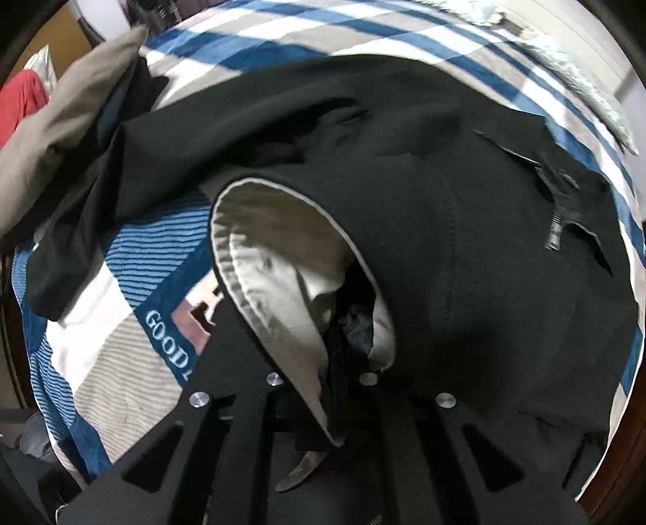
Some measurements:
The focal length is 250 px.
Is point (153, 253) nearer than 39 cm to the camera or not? yes
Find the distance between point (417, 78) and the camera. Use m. 0.215 m
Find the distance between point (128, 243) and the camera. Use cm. 20.2 cm
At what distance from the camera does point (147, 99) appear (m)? 0.268 m
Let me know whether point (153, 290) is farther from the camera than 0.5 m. no
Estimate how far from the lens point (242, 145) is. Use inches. 7.7 in
